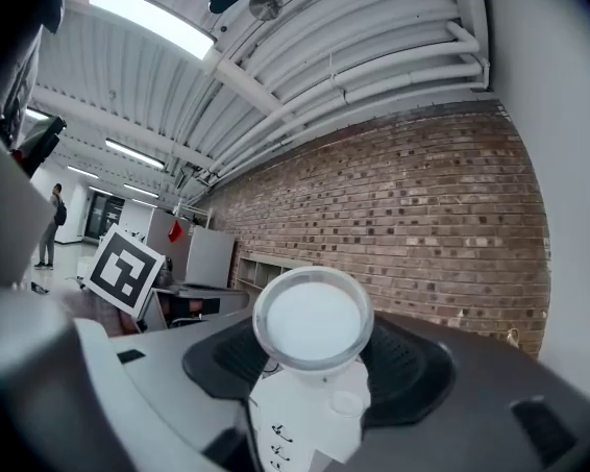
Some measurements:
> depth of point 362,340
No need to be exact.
6 centimeters
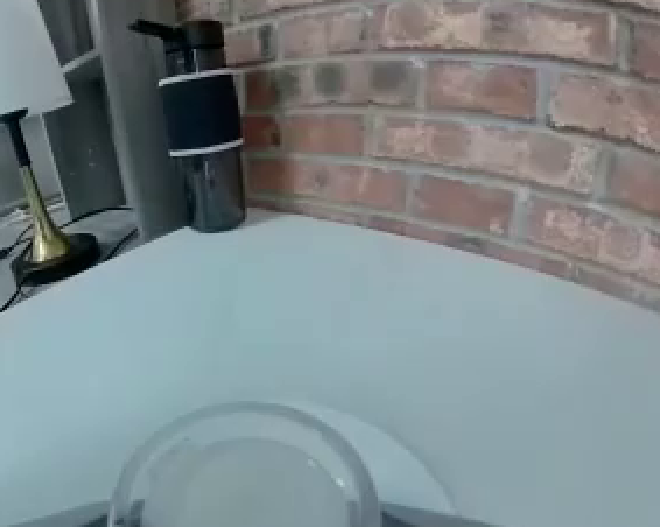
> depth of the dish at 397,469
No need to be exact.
14 centimeters
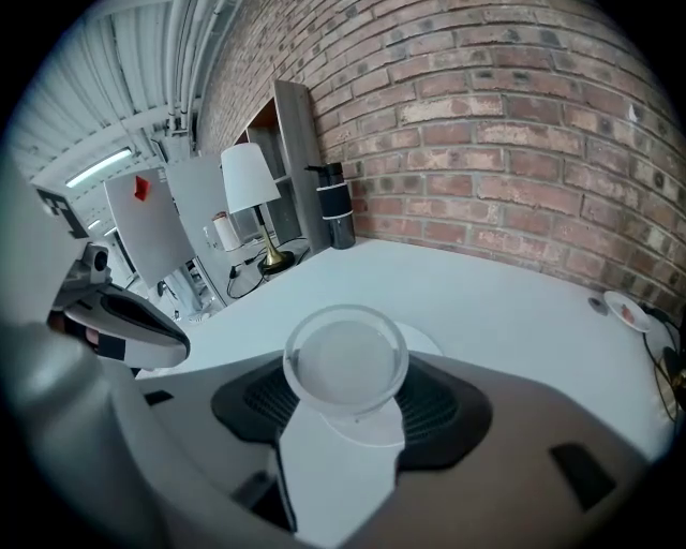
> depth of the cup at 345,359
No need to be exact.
7 centimeters
